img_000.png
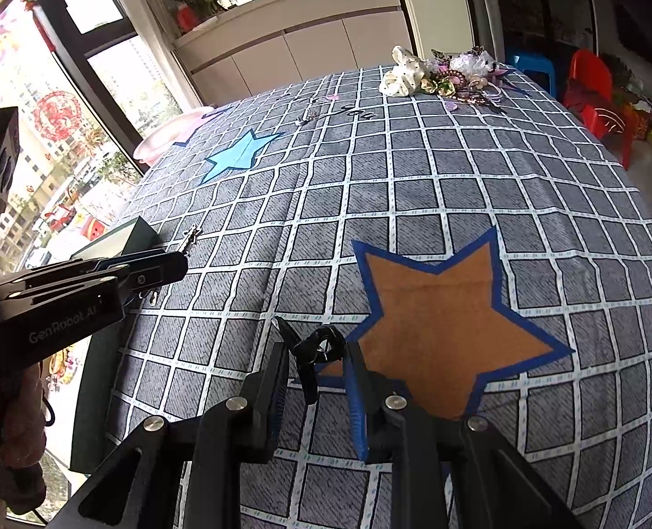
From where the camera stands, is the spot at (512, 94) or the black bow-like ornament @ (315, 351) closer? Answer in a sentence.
The closer one is the black bow-like ornament @ (315, 351).
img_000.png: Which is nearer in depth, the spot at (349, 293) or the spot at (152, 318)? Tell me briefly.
Should be the spot at (349, 293).
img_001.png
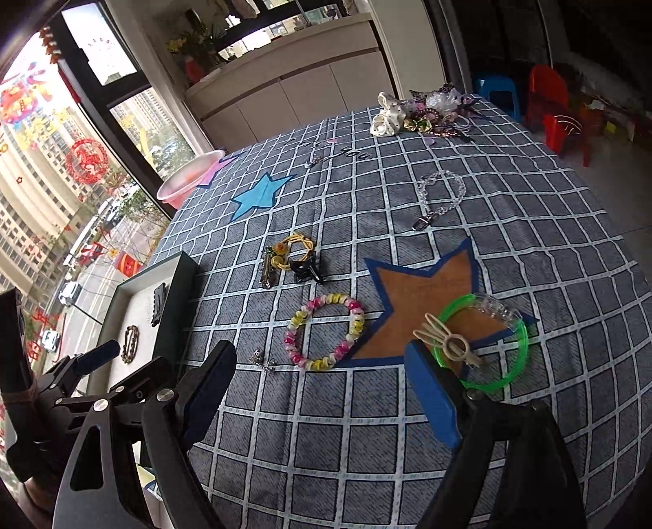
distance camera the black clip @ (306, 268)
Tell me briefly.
Around 238 mm.
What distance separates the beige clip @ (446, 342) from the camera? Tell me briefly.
152 mm.
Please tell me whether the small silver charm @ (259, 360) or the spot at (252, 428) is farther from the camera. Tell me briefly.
Probably the small silver charm @ (259, 360).
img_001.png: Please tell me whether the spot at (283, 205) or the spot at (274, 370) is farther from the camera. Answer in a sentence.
The spot at (283, 205) is further.
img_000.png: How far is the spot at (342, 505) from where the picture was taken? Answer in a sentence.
The depth is 100 mm.
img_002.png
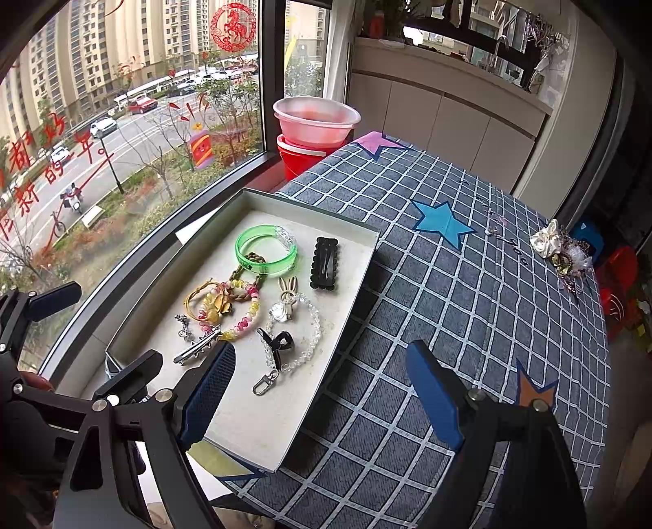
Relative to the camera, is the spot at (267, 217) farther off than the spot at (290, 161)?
nope
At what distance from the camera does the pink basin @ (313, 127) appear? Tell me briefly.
Around 885 mm.
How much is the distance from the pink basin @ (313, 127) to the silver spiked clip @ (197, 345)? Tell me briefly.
Just about 953 mm.
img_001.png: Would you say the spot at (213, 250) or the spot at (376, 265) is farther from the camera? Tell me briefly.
Looks like the spot at (213, 250).
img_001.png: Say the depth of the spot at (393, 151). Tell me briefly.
337 mm from the camera.
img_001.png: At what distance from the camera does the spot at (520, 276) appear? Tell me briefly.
163 mm.
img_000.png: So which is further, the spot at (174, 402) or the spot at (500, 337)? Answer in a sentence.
It would be the spot at (174, 402).
